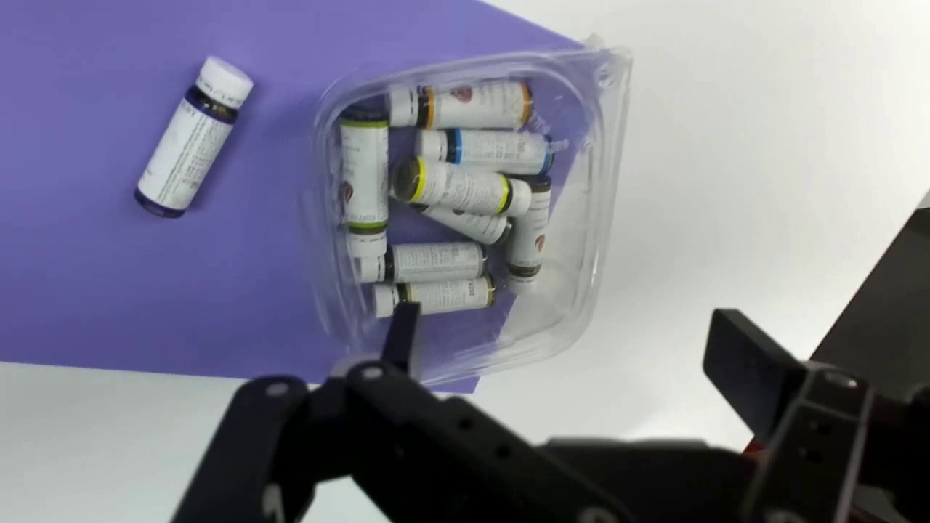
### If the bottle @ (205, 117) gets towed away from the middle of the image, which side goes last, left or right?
right

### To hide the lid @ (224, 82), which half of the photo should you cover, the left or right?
left

